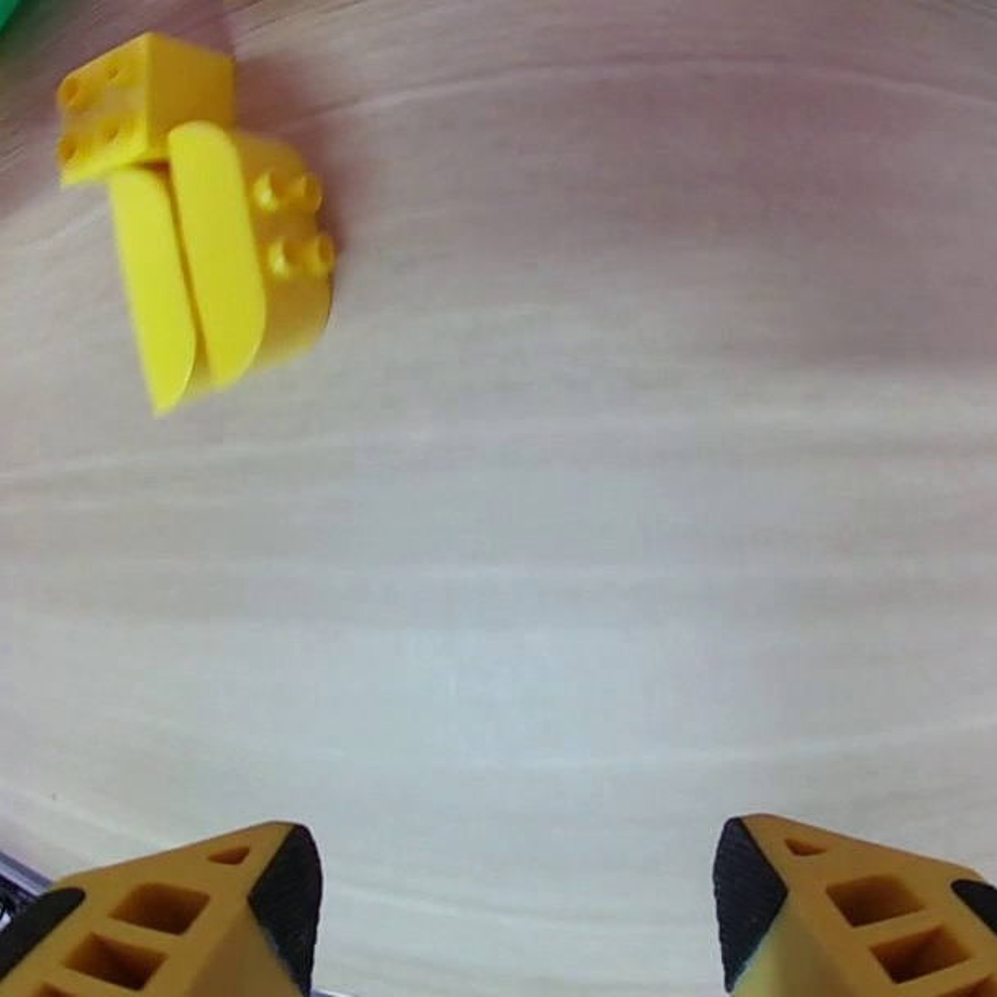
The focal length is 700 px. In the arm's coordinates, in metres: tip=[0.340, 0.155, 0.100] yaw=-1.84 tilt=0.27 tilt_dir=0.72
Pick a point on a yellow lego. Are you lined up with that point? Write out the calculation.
Yellow lego: pixel (123, 102)
Going straight down, the gripper lands at: (600, 595)
Error right in the image: about -0.105 m
Error up in the image: about 0.129 m
Image right, in the arm's axes = (cos(yaw), sin(yaw)) = (cos(-1.84), sin(-1.84)) = (-0.266, -0.964)
Image up, in the arm's axes = (-sin(yaw), cos(yaw)) = (0.964, -0.266)
Move = error right * image right + error up * image up = -0.105 * (-0.266, -0.964) + 0.129 * (0.964, -0.266) = (0.152, 0.067) m
Goal = tip + move = (0.340, 0.155) + (0.152, 0.067) = (0.492, 0.222) m
Length of the move = sqrt(0.152^2 + 0.067^2) = 0.166 m
Lined up (within 0.02 m)? 0.166 >= 0.02, so no
